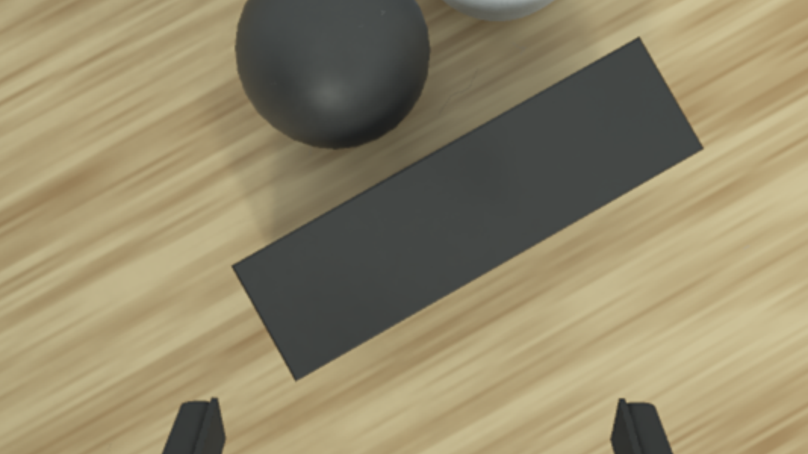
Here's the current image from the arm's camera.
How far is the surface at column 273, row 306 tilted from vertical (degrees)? 90°
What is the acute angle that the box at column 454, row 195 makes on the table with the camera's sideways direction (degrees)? 29°
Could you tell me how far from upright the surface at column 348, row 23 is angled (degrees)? 78°
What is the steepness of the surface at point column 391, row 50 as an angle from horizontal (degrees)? 39°
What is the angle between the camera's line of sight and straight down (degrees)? 1°
